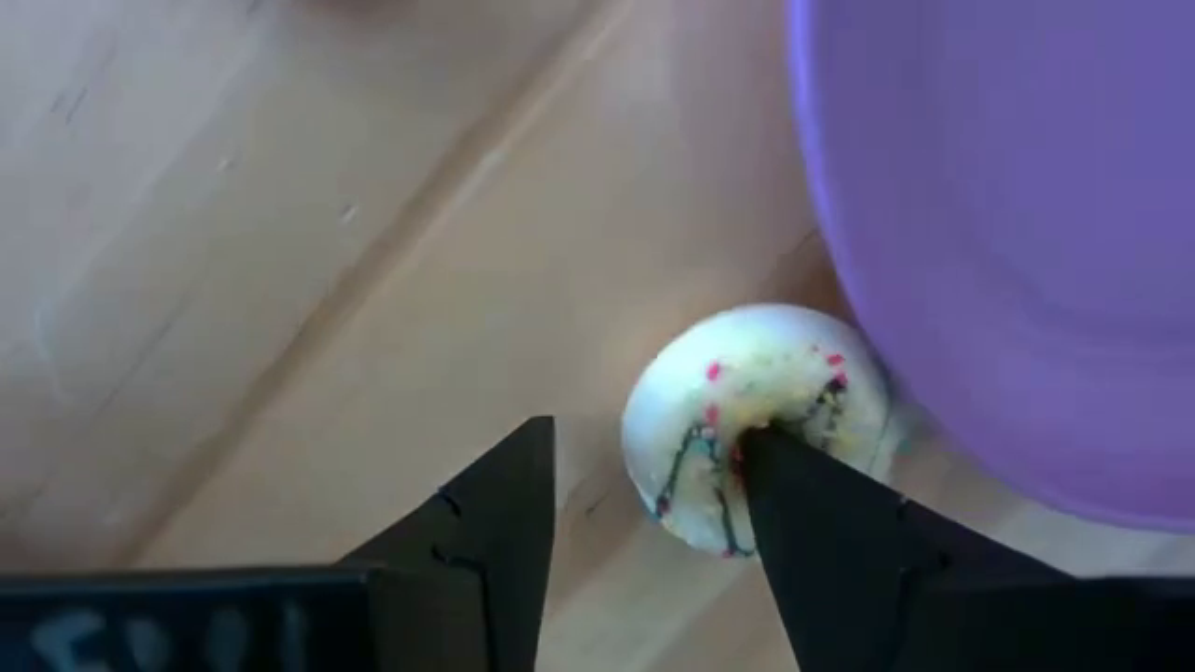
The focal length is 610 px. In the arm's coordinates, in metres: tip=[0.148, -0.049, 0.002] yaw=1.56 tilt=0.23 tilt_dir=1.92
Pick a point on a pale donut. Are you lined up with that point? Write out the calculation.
Pale donut: at (729, 383)
Going straight down, the gripper lands at: (658, 446)
Gap right in the image ≈ 0.012 m
Gap up in the image ≈ 0.012 m
Image right, in the arm's axes = (cos(yaw), sin(yaw)) = (cos(1.56), sin(1.56)) = (0.011, 1.000)
Image up, in the arm's axes = (-sin(yaw), cos(yaw)) = (-1.000, 0.011)
Move = gap right × image right + gap up × image up = 0.012 × (0.011, 1.000) + 0.012 × (-1.000, 0.011) = (-0.012, 0.012) m
New position = tip + move = (0.148, -0.049) + (-0.012, 0.012) = (0.136, -0.037) m
Length of the move = √((-0.012)² + 0.012²) = 0.017 m
Lined up (within 0.02 m)? 0.017 < 0.02, so yes
